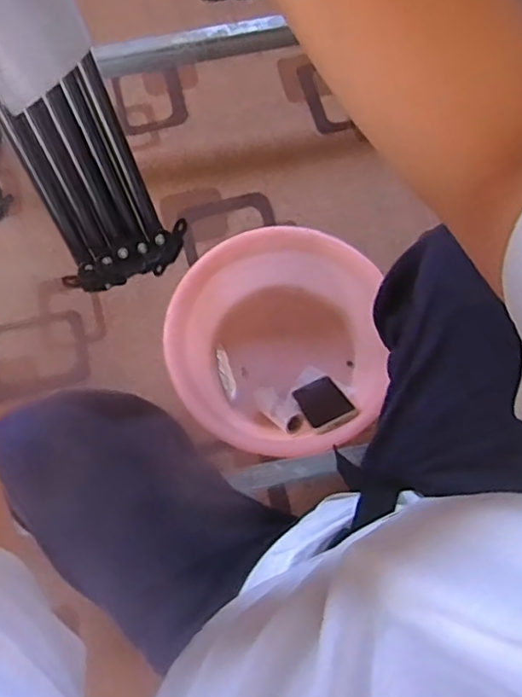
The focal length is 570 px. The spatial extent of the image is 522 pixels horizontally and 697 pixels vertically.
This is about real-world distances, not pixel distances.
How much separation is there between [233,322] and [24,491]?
0.566 metres

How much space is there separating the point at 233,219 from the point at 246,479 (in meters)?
0.540

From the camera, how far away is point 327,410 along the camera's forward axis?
0.886 m

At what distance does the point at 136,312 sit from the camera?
40.67 inches

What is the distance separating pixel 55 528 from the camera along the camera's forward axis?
1.598 feet

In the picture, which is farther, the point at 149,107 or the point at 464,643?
the point at 149,107

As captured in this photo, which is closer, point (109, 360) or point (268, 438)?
point (268, 438)

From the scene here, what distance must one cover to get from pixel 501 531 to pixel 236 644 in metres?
0.125

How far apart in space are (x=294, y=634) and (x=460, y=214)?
0.195 metres

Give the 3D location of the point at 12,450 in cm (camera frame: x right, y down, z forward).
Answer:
(-21.2, 8.6, 48.4)

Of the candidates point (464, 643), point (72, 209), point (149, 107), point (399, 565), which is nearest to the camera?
point (464, 643)

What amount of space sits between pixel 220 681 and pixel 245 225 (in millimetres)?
936

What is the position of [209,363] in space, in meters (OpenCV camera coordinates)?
(-0.088, 0.024, 0.963)

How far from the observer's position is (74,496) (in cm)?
48.7

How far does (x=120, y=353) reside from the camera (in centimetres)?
100.3

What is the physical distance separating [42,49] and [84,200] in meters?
0.072

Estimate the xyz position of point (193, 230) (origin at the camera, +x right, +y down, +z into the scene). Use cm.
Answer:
(-13.2, -22.9, 109.9)

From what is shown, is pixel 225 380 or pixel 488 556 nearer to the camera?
pixel 488 556

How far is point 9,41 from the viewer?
236 mm

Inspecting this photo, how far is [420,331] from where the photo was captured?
1.783 ft

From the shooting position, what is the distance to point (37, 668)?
0.730 feet

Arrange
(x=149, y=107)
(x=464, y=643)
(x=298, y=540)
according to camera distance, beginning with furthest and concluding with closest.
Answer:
(x=149, y=107)
(x=298, y=540)
(x=464, y=643)

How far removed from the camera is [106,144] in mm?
282
